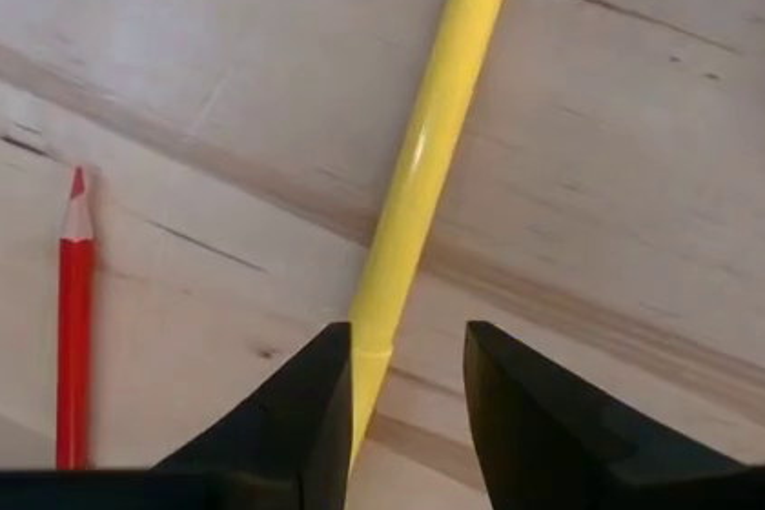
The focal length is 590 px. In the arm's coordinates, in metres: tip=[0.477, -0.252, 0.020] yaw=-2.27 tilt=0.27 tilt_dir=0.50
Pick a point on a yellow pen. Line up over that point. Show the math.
Yellow pen: at (416, 183)
Going straight down, the gripper lands at: (429, 307)
Error right in the picture ≈ -0.003 m
Error up in the picture ≈ 0.028 m
Picture right, in the arm's axes = (cos(yaw), sin(yaw)) = (cos(-2.27), sin(-2.27)) = (-0.644, -0.765)
Picture up, in the arm's axes = (-sin(yaw), cos(yaw)) = (0.765, -0.644)
Move = error right · picture right + error up · picture up = -0.003 · (-0.644, -0.765) + 0.028 · (0.765, -0.644) = (0.023, -0.016) m
Goal = tip + move = (0.477, -0.252) + (0.023, -0.016) = (0.500, -0.268) m
Distance to move = √(0.023² + (-0.016)²) = 0.028 m
Lined up to begin with (within 0.02 m)? 0.028 ≥ 0.02, so no
